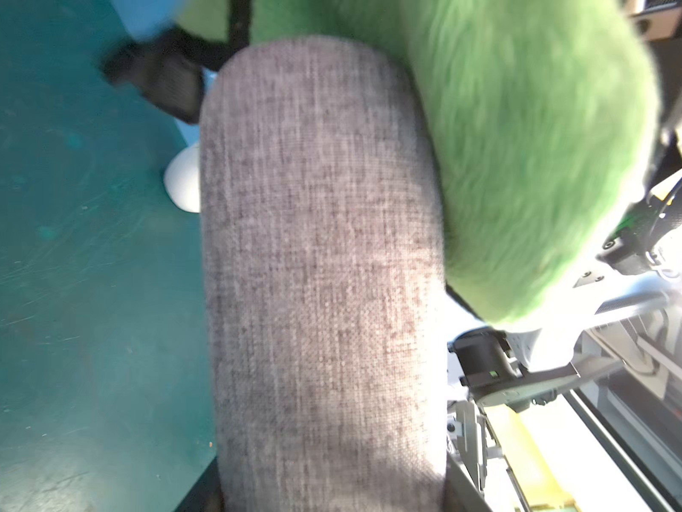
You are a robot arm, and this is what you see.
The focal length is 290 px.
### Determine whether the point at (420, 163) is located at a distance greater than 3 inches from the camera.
no

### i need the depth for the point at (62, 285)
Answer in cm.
24.7 centimeters

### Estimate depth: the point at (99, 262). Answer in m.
0.287 meters

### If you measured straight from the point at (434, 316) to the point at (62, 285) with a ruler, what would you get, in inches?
12.9 inches

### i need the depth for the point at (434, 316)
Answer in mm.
61 millimeters

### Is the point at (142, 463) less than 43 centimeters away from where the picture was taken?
yes

